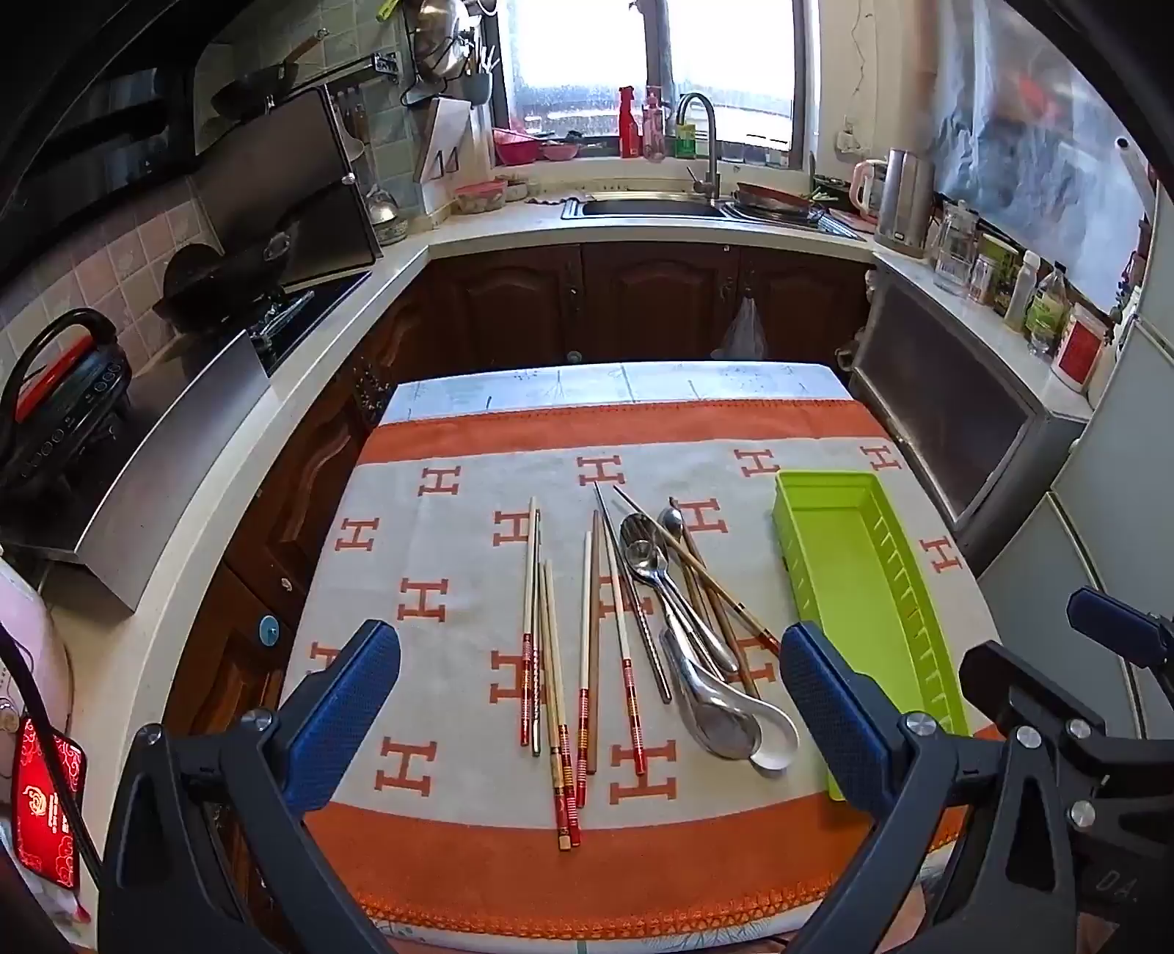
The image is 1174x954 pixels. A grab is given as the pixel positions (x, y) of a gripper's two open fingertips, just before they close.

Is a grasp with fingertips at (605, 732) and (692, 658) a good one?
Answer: No

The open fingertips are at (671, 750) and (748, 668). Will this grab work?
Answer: Yes

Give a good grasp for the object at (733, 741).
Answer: [[675, 743], [750, 674]]

